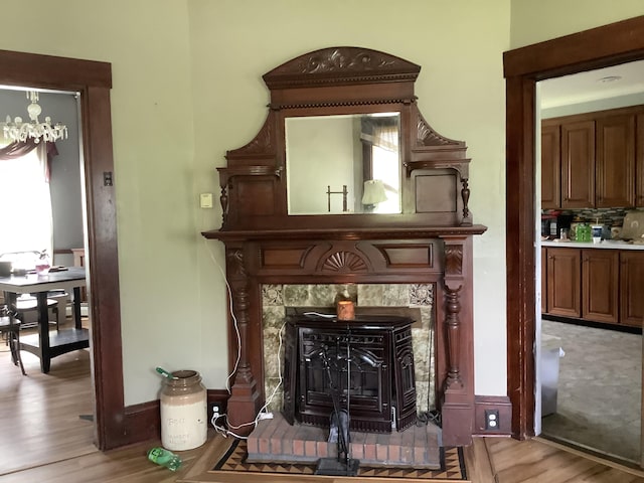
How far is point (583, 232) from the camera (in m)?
5.883
